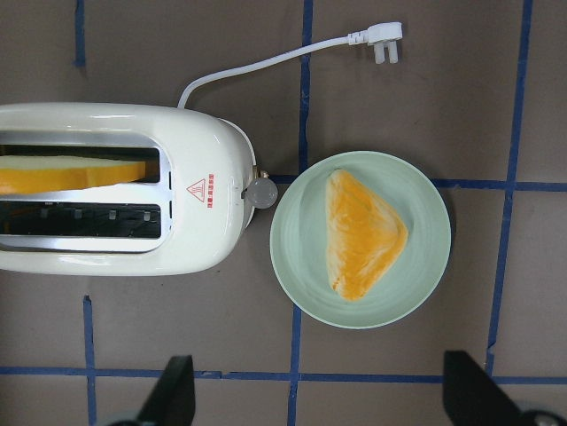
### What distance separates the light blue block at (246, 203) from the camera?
I don't see any light blue block in this image.

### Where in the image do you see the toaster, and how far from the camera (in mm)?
(116, 248), 313 mm

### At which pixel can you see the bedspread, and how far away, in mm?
The camera can't see the bedspread from here.

